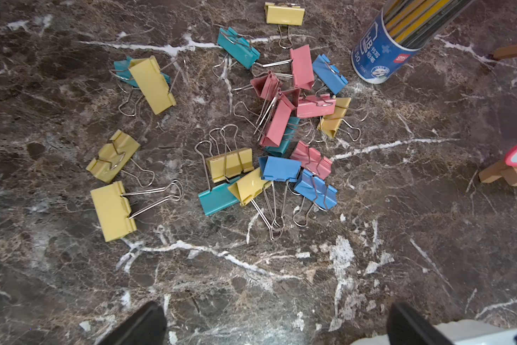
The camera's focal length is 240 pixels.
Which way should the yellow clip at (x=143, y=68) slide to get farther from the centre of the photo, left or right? left
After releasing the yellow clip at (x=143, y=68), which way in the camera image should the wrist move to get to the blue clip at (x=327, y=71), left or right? right
